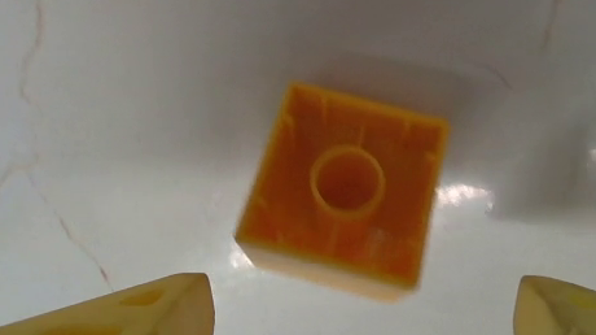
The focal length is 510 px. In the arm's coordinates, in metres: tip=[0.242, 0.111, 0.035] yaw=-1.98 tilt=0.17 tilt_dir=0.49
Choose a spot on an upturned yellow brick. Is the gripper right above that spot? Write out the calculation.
Upturned yellow brick: pixel (341, 190)
Spot straight below the gripper: (378, 230)
Offset right in the picture: about -0.006 m
Offset up in the picture: about 0.020 m
Picture right, in the arm's axes = (cos(yaw), sin(yaw)) = (cos(-1.98), sin(-1.98)) = (-0.398, -0.917)
Picture up, in the arm's axes = (-sin(yaw), cos(yaw)) = (0.917, -0.398)
Move = offset right * picture right + offset up * picture up = -0.006 * (-0.398, -0.917) + 0.020 * (0.917, -0.398) = (0.021, -0.002) m
New position = tip + move = (0.242, 0.111) + (0.021, -0.002) = (0.263, 0.109) m
Distance to move = sqrt(0.021^2 + (-0.002)^2) = 0.021 m
Lined up (within 0.02 m)? 0.021 >= 0.02, so no
